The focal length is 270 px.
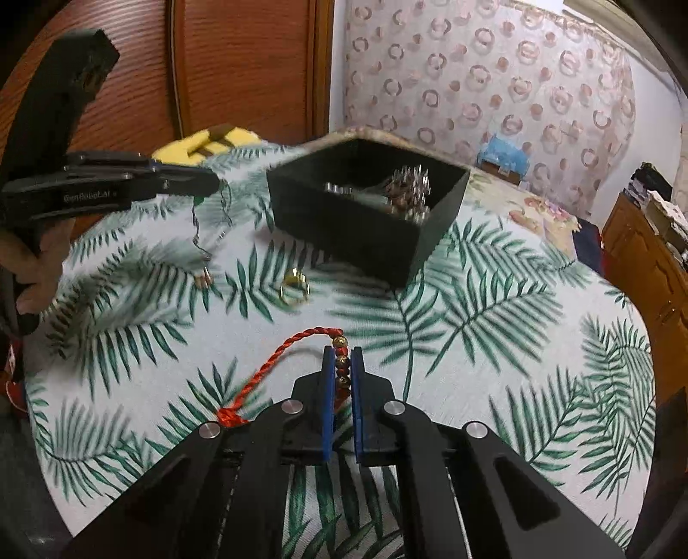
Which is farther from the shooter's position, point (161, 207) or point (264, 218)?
point (161, 207)

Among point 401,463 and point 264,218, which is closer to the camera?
point 401,463

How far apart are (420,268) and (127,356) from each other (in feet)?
0.728

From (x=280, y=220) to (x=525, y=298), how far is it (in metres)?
0.212

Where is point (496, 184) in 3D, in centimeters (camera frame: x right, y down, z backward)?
(71.5, -48.8, -100.8)

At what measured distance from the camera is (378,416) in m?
0.078

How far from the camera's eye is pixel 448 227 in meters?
0.219

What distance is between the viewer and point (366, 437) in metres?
0.070

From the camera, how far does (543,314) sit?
16.5 cm

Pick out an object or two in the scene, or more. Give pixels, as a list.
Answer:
- twisted red cord (252, 384)

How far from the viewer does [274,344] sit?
0.149 meters

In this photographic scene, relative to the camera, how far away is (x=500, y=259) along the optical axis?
0.206 meters

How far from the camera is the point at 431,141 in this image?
5.694 feet

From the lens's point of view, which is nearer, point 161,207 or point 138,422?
point 138,422

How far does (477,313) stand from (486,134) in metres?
1.979

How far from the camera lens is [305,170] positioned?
8.50 inches

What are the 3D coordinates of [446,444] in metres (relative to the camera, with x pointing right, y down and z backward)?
(0.032, 0.047, -0.066)

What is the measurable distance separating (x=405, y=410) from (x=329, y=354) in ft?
0.147
